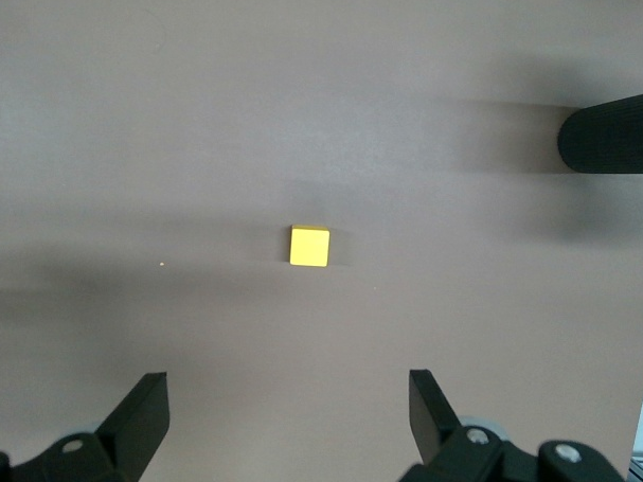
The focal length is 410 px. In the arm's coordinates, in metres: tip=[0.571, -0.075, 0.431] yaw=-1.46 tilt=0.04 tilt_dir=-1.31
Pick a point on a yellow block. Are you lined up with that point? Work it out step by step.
Yellow block: at (309, 244)
Spot straight below the gripper: (293, 242)
Gap right in the picture ≈ 0.022 m
Gap up in the picture ≈ -0.002 m
Picture right, in the arm's axes = (cos(yaw), sin(yaw)) = (cos(-1.46), sin(-1.46)) = (0.111, -0.994)
Picture up, in the arm's axes = (-sin(yaw), cos(yaw)) = (0.994, 0.111)
Move = gap right × picture right + gap up × picture up = 0.022 × (0.111, -0.994) + (-0.002) × (0.994, 0.111) = (0.000, -0.022) m
New position = tip + move = (0.571, -0.075) + (0.000, -0.022) = (0.571, -0.097) m
Distance to move = √(0.000² + (-0.022)²) = 0.022 m
Lined up (within 0.02 m)? 0.022 ≥ 0.02, so no
